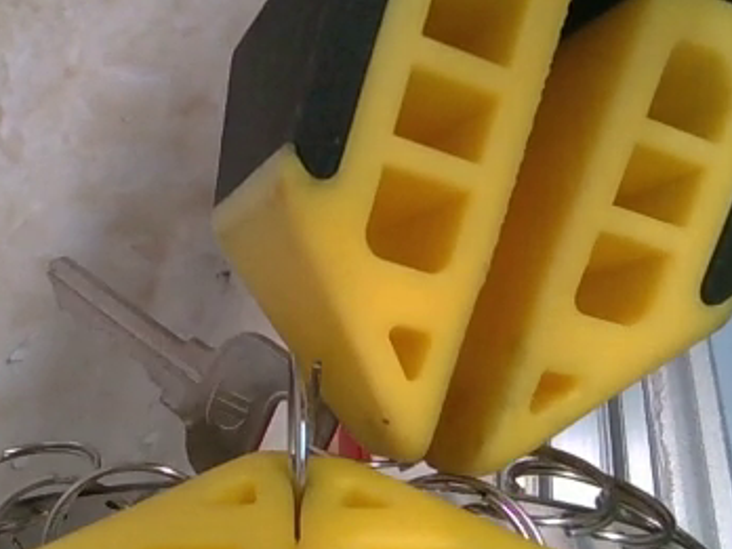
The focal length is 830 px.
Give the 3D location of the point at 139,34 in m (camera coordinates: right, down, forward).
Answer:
(-0.142, -0.151, 0.500)

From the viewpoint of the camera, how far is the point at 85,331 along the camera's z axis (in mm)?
378

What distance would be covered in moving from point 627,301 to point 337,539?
48 mm

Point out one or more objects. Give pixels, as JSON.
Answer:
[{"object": "key", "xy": [200, 371]}]

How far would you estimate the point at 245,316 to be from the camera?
1.257 feet

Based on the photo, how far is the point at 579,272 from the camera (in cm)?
9.7

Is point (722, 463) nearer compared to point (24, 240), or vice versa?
point (722, 463)

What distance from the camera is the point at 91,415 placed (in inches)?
13.96

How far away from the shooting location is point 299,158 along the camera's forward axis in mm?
85

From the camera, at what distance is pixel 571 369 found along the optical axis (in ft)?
0.33

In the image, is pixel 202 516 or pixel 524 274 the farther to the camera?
pixel 524 274

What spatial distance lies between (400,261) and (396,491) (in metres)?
0.03

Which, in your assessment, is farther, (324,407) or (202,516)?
(324,407)

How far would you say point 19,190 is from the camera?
0.43m

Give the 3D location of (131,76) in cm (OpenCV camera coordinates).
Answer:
(-14.0, -11.8, 47.7)

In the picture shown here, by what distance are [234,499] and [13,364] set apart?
0.32 metres

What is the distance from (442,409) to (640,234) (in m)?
0.03

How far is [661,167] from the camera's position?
3.91 inches
